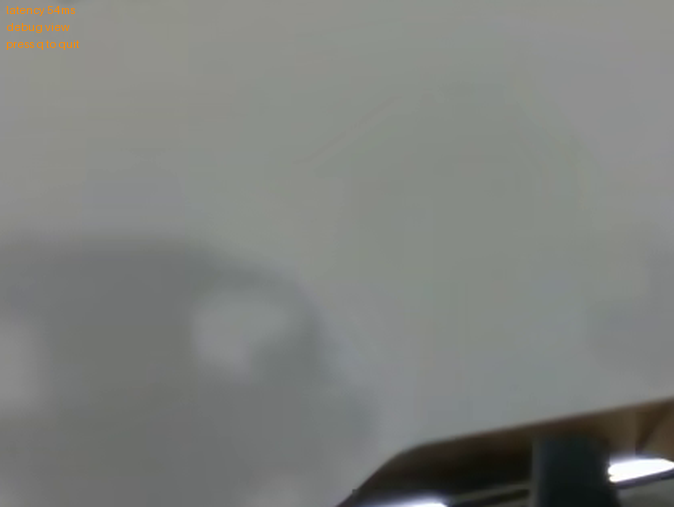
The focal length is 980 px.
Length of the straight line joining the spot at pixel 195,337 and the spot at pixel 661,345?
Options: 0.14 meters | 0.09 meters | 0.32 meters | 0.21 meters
0.21 meters
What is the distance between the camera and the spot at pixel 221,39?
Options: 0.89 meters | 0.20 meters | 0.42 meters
0.42 meters
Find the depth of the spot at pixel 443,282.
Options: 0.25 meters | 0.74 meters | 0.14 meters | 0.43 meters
0.43 meters
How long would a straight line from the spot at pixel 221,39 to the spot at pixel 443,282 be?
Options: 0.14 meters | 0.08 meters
0.14 meters
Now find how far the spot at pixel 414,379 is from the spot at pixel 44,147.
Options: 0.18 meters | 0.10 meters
0.18 meters
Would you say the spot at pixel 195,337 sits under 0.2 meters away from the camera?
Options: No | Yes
No
